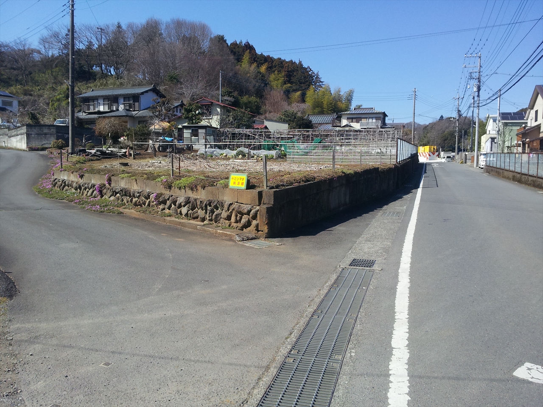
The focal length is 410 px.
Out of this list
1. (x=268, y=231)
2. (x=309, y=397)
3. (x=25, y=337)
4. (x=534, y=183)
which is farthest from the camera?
(x=534, y=183)

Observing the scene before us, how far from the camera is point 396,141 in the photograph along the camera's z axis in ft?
84.0

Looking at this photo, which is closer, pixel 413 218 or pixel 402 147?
pixel 413 218

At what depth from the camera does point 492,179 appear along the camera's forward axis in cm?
2842

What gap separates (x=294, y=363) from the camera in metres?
4.01

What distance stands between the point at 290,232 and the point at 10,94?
7003 cm

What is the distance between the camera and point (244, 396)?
11.3ft

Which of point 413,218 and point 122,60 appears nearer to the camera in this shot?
point 413,218

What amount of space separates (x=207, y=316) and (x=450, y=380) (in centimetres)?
278

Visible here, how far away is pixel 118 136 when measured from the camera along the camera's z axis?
115 feet

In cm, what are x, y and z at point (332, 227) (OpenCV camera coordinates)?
(162, 64, 1087)

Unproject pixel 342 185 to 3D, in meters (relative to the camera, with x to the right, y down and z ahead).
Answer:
(2.37, -0.58, 13.50)

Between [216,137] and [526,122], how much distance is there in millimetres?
42738

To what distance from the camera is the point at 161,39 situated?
73312 mm

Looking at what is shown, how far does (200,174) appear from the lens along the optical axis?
528 inches

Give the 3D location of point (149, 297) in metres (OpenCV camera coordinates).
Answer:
(-1.69, 1.31, 5.64)

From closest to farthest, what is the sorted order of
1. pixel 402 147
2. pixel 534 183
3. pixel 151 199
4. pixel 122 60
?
pixel 151 199, pixel 534 183, pixel 402 147, pixel 122 60

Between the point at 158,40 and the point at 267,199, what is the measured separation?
68660 millimetres

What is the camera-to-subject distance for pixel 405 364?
12.9ft

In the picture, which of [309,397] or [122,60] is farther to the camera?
[122,60]

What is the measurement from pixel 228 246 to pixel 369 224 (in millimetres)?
4744

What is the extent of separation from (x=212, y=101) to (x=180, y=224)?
136 feet

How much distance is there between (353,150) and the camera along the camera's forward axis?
75.5 ft
